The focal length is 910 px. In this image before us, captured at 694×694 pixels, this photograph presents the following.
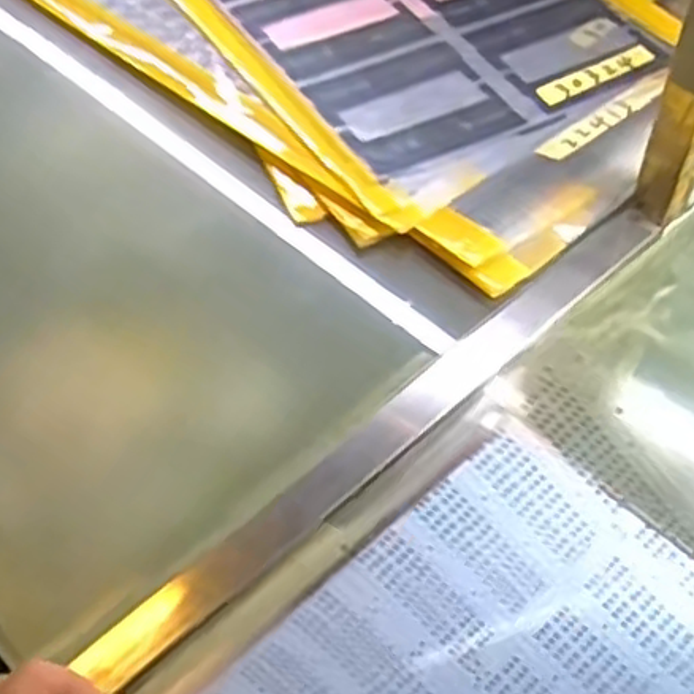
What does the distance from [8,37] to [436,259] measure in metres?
0.403

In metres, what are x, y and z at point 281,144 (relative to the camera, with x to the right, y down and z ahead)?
(-0.047, -0.146, 0.680)

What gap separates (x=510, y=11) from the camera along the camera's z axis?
2.575ft

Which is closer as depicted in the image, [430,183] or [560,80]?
[430,183]

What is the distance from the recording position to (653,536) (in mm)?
430

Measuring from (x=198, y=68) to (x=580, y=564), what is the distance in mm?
511

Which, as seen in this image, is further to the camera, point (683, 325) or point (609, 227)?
point (609, 227)

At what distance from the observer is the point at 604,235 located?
0.642 metres

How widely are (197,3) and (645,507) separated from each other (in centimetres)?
59.4

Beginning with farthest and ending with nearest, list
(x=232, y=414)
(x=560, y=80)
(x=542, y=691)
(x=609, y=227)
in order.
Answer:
(x=560, y=80) → (x=609, y=227) → (x=232, y=414) → (x=542, y=691)

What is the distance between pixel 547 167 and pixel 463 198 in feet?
0.243

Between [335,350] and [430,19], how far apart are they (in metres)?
0.347

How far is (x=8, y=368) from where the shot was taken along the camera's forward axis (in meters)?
0.635

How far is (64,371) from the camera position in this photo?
0.629m

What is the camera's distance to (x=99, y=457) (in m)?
0.578

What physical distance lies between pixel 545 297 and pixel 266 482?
219 millimetres

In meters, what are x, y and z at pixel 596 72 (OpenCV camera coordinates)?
(0.196, -0.214, 0.730)

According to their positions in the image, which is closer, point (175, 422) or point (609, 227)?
point (175, 422)

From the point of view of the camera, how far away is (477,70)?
0.734 metres

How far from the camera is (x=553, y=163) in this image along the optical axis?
67.2cm

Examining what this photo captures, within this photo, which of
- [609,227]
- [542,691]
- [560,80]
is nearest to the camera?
[542,691]

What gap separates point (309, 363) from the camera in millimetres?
582

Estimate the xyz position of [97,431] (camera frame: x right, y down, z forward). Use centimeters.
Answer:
(-16.1, 5.6, 59.2)
